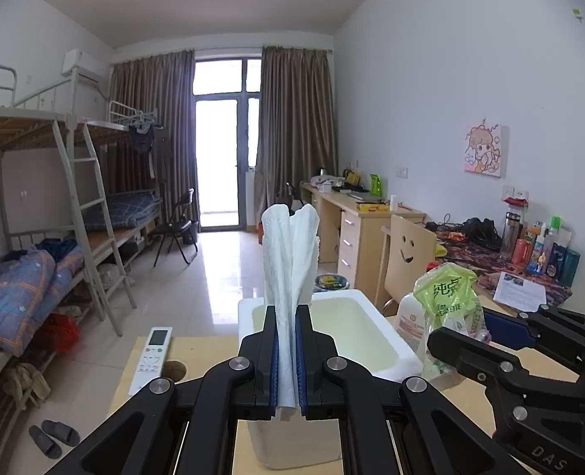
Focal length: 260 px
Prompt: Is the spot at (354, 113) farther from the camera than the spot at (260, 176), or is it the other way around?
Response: The spot at (260, 176)

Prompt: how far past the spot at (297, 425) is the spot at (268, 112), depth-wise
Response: 10.0ft

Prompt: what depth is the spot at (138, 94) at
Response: 9.1ft

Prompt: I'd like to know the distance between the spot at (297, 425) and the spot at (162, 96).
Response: 12.7ft

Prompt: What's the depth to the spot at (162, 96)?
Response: 9.4ft

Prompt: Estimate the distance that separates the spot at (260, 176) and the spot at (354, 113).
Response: 5.0ft

